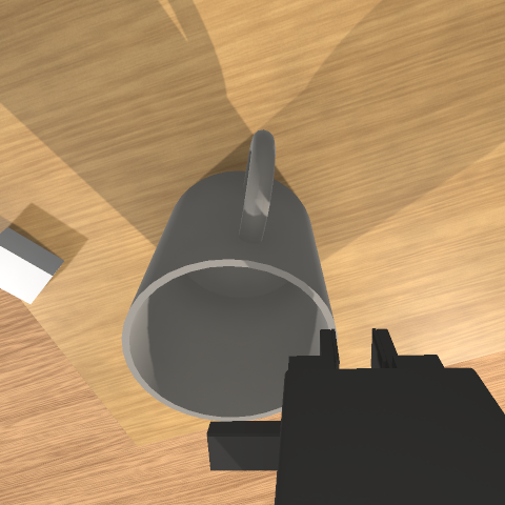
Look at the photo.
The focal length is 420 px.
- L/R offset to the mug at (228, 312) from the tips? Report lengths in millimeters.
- Approximately 67 mm left.
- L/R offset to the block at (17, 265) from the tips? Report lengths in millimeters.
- Approximately 186 mm left.
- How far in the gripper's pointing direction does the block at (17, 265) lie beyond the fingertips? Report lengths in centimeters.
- 7.6 cm in the pointing direction.
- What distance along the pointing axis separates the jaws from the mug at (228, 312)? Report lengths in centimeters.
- 9.2 cm in the pointing direction.
